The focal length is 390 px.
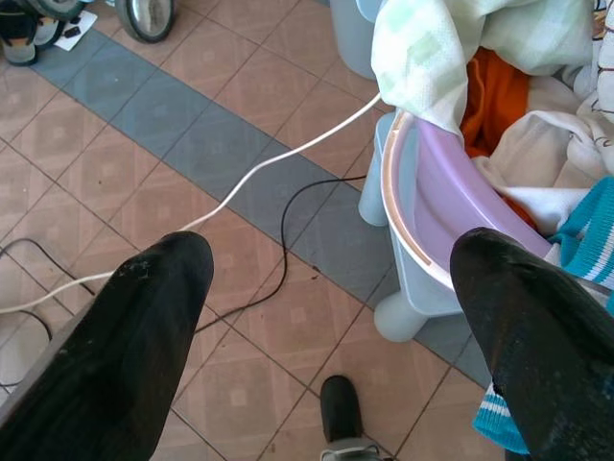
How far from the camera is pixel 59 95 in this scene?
1019mm

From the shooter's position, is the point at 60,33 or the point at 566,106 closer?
the point at 566,106

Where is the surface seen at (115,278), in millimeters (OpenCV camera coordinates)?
(-36, 9, 72)

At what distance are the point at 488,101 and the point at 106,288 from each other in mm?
242

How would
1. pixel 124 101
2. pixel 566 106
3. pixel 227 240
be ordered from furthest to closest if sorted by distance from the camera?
pixel 124 101, pixel 227 240, pixel 566 106

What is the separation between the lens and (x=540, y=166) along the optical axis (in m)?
0.21

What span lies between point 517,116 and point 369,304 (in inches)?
22.90

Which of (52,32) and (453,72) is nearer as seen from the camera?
(453,72)

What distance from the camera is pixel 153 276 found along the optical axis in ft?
0.23

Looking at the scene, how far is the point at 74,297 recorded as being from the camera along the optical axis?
0.87 metres

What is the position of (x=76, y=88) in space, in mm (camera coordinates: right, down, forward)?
(-617, -373, 1018)

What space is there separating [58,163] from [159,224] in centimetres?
33.4

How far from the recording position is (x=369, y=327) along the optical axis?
770 mm

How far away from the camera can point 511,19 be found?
0.20m

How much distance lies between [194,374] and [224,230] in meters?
0.30

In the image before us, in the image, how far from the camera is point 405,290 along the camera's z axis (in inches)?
19.21

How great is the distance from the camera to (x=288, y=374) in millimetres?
765

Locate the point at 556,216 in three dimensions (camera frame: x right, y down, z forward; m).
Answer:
(0.113, -0.006, 0.176)

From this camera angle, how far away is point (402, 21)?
7.65 inches

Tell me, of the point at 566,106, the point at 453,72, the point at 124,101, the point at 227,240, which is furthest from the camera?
the point at 124,101

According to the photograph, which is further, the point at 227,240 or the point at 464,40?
the point at 227,240

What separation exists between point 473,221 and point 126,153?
0.94 meters

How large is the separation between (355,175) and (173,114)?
48.1cm
